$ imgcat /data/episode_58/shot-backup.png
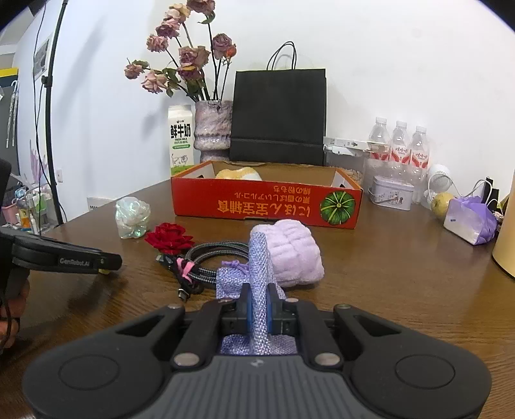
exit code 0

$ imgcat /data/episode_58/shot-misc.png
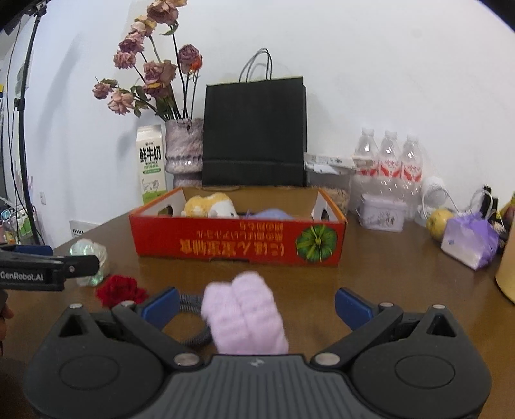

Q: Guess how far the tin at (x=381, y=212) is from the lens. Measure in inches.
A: 18.3 inches
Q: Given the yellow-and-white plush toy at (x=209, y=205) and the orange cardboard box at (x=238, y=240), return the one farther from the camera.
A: The yellow-and-white plush toy
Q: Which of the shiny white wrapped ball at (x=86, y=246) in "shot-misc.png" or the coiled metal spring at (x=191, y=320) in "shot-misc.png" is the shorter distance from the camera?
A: The coiled metal spring
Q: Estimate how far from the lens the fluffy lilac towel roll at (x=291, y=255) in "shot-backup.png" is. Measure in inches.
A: 8.4 inches
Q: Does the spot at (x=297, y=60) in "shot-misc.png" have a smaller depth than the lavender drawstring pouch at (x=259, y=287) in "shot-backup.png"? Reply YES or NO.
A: NO
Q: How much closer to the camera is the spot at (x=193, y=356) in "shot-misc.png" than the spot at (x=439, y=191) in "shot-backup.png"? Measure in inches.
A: 18.0 inches
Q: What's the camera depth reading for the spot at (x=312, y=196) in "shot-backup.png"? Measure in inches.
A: 14.5 inches
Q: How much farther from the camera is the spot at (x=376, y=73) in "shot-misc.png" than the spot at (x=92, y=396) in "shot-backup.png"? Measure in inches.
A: 17.0 inches
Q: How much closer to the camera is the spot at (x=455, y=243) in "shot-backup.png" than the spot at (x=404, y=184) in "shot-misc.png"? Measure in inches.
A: 6.2 inches
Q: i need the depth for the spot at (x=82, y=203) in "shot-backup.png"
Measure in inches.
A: 45.2 inches
